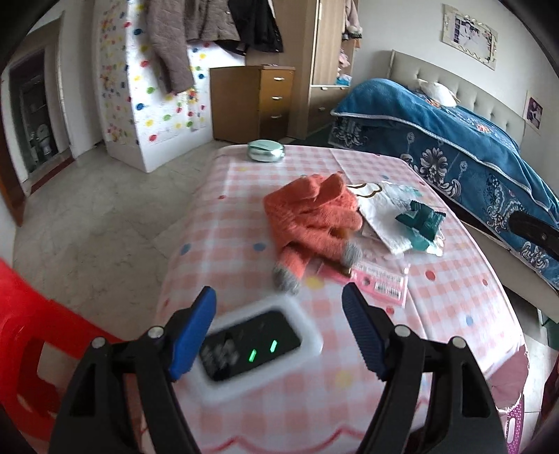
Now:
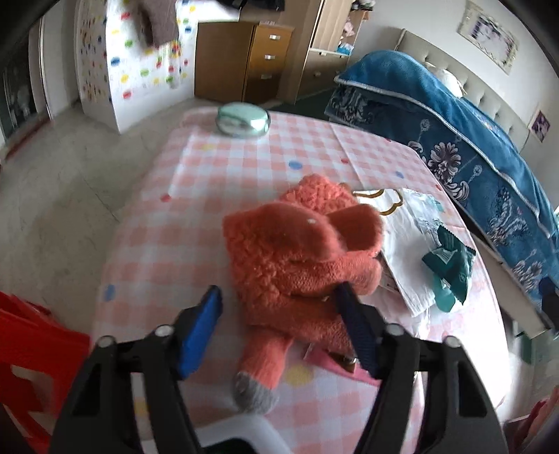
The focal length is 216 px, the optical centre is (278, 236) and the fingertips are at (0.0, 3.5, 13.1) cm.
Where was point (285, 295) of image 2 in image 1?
[300, 226]
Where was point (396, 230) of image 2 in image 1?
[375, 205]
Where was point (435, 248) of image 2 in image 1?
[405, 211]
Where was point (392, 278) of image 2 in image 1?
[374, 231]
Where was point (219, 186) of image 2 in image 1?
[256, 190]
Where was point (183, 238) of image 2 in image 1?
[237, 216]
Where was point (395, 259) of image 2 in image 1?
[375, 220]
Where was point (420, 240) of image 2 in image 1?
[395, 210]
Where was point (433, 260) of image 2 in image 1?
[403, 217]
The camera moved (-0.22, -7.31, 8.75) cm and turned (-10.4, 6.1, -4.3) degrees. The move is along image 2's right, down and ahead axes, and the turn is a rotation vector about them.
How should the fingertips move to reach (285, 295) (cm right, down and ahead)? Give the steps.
Same point in image 1: (300, 226)
Lens distortion: small
Without the rotation = (300, 226) rotated by (10.4, -6.1, 4.3) degrees = (279, 187)
Disparity in y = 187 - 295 = -108 px
Pixels from centre = 187 - 236 = -49 px
Depth = (focal length × move down - pixels from centre × move ahead) / disparity = (216 × (-7.31) - (-49) × 8.75) / (-108) = (-1578.96 - (-428.75)) / (-108) = -1150.21 / (-108) = 10.7 cm
Right of the camera = (x - centre x) × depth / focal length = (285 - 278) × 10.7 / 216 = 0.3 cm
Down from the camera = (y - centre y) × depth / focal length = (295 - 236) × 10.7 / 216 = 2.9 cm
Offset = (right, down, depth) - fingertips = (0.3, 2.9, 10.7) - (0.0, 3.5, 13.1) = (0.3, -0.6, -2.4) cm
Would the fingertips close on that exact spot? maybe
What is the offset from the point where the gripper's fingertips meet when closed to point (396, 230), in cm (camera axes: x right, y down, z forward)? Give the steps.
Same point in image 1: (375, 205)
Lens distortion: large, but it has little effect on this depth
Without the rotation = (375, 205) rotated by (10.4, -6.1, 4.3) degrees = (355, 172)
Disparity in y = 172 - 230 = -58 px
Pixels from centre = 172 - 236 = -64 px
Depth = (focal length × move down - pixels from centre × move ahead) / disparity = (216 × (-7.31) - (-64) × 8.75) / (-58) = (-1578.96 - (-560)) / (-58) = -1018.96 / (-58) = 17.6 cm
Right of the camera ≈ 10.8 cm
Down from the camera ≈ -0.5 cm
Offset = (right, down, depth) - fingertips = (10.8, -0.5, 17.6) - (0.0, 3.5, 13.1) = (10.8, -4.0, 4.5) cm
Would the fingertips close on that exact spot? no
